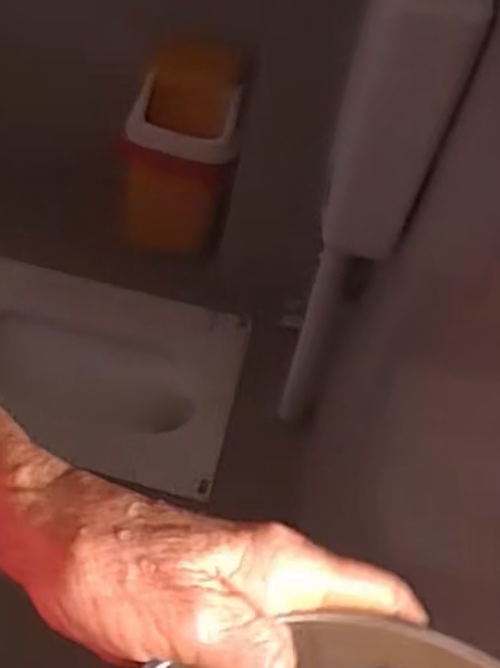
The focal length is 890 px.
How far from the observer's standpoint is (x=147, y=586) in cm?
25.0

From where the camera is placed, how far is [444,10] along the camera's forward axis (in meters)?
0.953

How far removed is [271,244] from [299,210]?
9.1cm

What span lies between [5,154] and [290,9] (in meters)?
0.713

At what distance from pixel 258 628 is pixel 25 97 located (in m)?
1.822

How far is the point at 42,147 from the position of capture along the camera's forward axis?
1.939m

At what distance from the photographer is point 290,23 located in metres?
1.735

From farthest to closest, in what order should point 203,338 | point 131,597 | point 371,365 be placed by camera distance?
point 203,338, point 371,365, point 131,597

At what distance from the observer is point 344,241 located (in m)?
1.208

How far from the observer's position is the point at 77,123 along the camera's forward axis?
1.874m

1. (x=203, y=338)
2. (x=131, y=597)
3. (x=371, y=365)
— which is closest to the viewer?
(x=131, y=597)

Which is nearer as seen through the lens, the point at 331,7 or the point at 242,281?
the point at 331,7

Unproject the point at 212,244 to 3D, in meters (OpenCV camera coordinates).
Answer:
(-0.082, -0.190, 1.907)

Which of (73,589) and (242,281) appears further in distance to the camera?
(242,281)

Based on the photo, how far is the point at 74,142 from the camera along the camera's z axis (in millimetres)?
1900

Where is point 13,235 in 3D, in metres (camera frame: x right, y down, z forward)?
(-0.560, -0.235, 2.074)

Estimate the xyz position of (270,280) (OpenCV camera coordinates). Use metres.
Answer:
(0.040, -0.115, 1.953)

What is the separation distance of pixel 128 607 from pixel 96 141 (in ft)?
5.639

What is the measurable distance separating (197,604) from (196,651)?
0.013 meters

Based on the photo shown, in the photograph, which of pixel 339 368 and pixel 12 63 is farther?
pixel 12 63

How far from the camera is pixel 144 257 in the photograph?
6.541 ft

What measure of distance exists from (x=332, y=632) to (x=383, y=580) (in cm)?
2.2

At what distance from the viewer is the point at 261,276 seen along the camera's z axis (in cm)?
195.4
